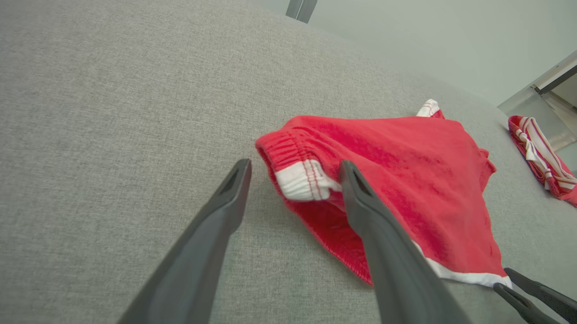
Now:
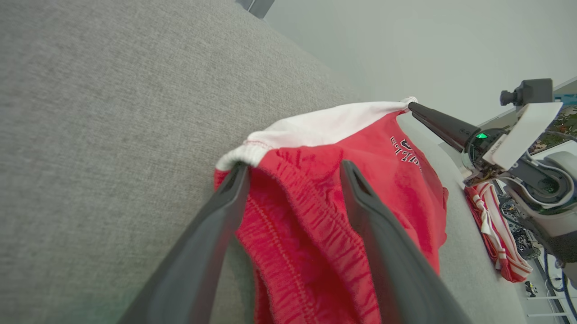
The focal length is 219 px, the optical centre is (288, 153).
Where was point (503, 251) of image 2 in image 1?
[548, 171]
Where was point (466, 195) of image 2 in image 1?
[510, 132]
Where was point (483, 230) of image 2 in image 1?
[528, 158]
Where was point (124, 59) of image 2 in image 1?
[259, 53]
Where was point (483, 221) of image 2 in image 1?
[527, 150]
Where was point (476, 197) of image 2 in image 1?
[518, 131]
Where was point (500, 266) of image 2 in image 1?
[549, 185]
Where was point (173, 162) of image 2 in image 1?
[290, 90]
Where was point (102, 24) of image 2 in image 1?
[246, 40]
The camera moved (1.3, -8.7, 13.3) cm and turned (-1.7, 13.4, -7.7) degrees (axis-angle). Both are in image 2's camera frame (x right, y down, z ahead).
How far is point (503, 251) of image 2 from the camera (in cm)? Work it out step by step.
Match in image 1: (548, 171)
Lens distortion: too large to triangulate
Depth ≈ 34.5 cm
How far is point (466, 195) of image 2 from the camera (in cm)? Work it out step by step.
Match in image 1: (510, 132)
Lens distortion: too large to triangulate
Depth ≈ 43.5 cm
